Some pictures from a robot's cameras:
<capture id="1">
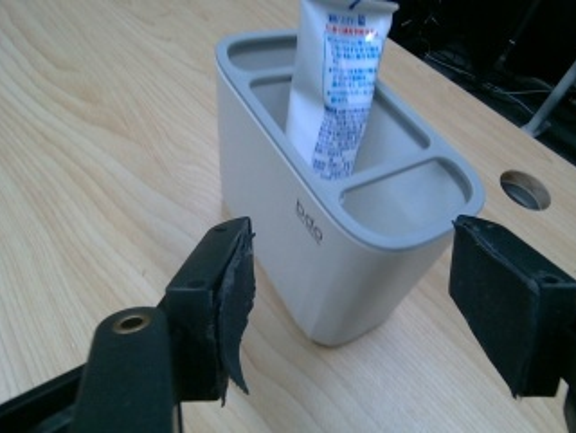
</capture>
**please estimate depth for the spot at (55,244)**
25.2 centimeters

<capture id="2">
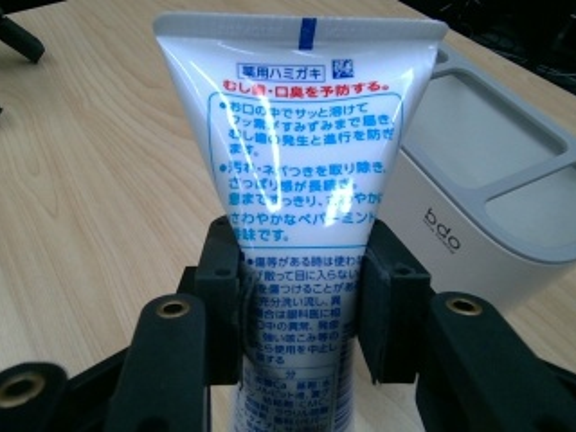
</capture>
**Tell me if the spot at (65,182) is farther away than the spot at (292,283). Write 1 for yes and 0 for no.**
1

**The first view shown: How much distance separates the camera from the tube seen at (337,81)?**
18.4 centimeters

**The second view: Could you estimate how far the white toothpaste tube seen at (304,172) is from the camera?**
7.7 centimeters

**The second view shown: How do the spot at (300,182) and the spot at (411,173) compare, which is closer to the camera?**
The spot at (300,182)

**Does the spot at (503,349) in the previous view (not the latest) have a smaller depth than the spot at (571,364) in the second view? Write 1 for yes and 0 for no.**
1

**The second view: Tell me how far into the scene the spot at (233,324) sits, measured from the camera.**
7.2 centimeters

